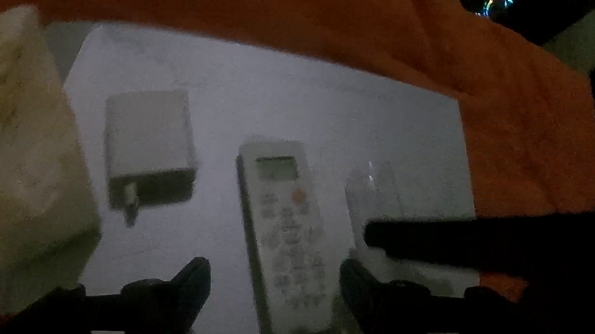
**In the real world, how wide is the remote at [278, 195] in inches?**
2 inches

**Tell me the distance from the viewpoint to the remote at [278, 195].
1. 6 inches
2. 9 inches
3. 4 inches**
2

